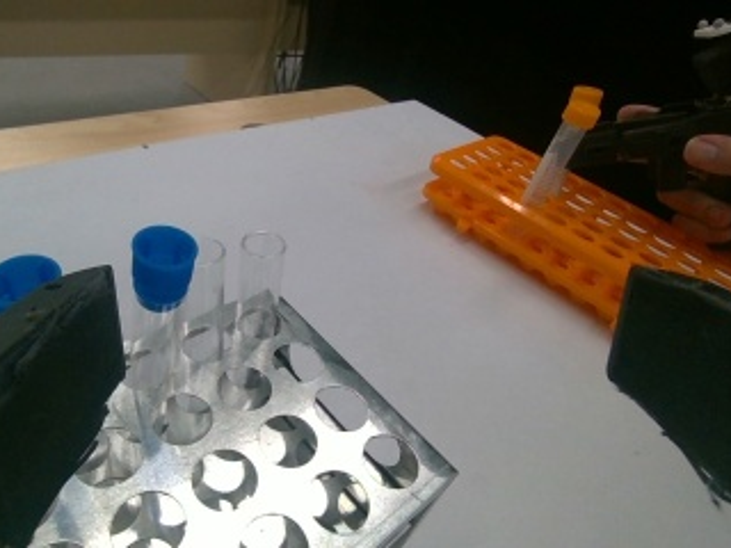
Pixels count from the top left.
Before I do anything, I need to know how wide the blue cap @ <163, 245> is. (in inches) 0.5
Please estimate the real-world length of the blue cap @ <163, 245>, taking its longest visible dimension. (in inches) 0.8
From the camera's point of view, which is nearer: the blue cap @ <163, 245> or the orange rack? blue cap
